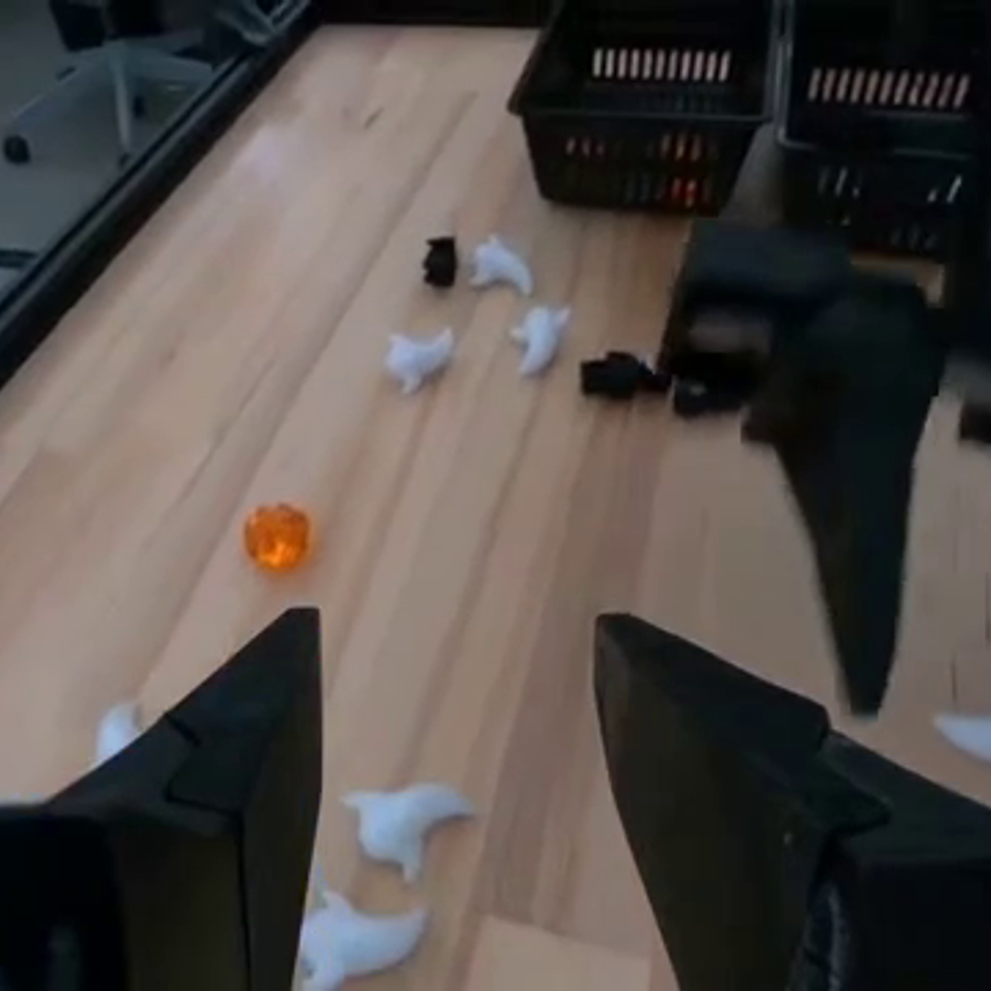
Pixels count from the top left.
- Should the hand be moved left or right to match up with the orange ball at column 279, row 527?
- Left!
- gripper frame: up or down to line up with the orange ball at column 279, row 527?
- It's down in the gripper's frame.
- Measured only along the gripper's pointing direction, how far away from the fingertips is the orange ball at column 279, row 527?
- 184 millimeters or so.
